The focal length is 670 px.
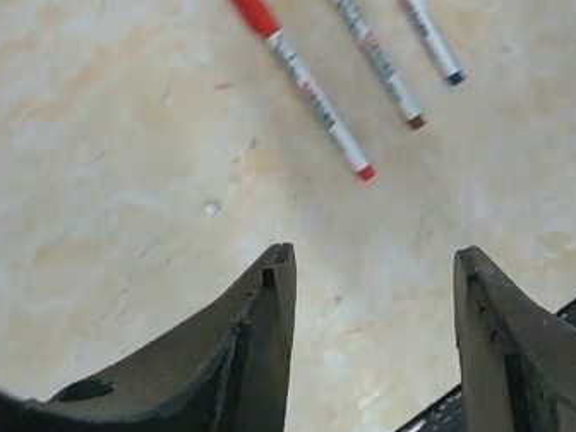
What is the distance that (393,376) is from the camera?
398mm

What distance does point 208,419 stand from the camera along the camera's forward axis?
0.260ft

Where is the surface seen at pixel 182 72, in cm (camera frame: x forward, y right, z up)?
(36.6, -5.6, 7.7)

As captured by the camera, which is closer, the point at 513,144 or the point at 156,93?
the point at 156,93

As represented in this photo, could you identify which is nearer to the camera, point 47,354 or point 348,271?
point 47,354

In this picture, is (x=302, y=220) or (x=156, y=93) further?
(x=302, y=220)

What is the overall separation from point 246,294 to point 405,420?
31.2 centimetres

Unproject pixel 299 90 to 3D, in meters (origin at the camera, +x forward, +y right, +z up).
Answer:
(0.389, 0.007, 0.073)

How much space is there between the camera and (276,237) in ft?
1.242

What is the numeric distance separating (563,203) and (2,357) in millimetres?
355

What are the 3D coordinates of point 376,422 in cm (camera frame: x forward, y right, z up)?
(39.3, 5.2, -12.0)

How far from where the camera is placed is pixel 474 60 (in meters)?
0.435

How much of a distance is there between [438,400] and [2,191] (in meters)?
0.268

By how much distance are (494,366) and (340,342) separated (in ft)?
0.955

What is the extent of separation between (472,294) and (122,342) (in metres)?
0.257

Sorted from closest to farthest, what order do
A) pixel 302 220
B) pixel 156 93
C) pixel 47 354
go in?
pixel 47 354 → pixel 156 93 → pixel 302 220

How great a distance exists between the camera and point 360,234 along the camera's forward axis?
39.7 centimetres

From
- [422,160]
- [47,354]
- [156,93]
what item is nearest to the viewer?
[47,354]

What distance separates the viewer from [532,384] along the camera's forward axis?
0.253 feet

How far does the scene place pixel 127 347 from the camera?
1.143 feet

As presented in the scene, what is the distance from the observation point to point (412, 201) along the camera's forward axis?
41.1 cm

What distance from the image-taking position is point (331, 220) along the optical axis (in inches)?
15.41

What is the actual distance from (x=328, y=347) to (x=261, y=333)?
28.2 centimetres
